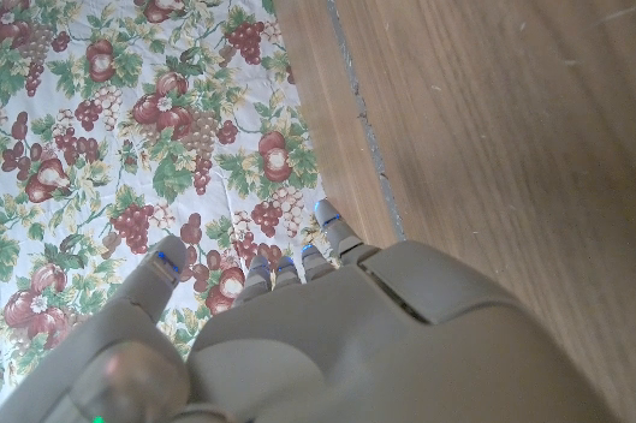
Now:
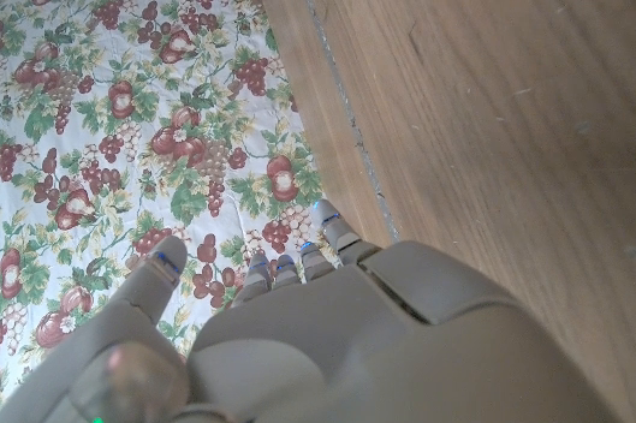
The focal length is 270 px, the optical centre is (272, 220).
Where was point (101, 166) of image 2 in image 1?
[77, 134]
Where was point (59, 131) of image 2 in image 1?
[30, 93]
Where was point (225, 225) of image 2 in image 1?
[211, 204]
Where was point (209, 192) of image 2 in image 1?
[196, 168]
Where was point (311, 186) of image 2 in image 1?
[306, 167]
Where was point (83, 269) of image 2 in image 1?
[56, 246]
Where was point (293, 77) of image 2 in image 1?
[292, 45]
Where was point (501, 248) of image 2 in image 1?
[543, 243]
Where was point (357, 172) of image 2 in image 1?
[357, 149]
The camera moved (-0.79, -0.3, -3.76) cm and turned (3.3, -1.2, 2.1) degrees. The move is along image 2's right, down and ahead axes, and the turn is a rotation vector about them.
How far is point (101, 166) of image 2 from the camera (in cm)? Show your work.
Same point in image 1: (77, 134)
Lens distortion: small, but non-square pixels can throw off triangulation
Depth ~ 60.2 cm
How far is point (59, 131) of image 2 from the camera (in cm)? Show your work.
Same point in image 1: (30, 93)
Lens distortion: small, but non-square pixels can throw off triangulation
Depth ~ 62.9 cm
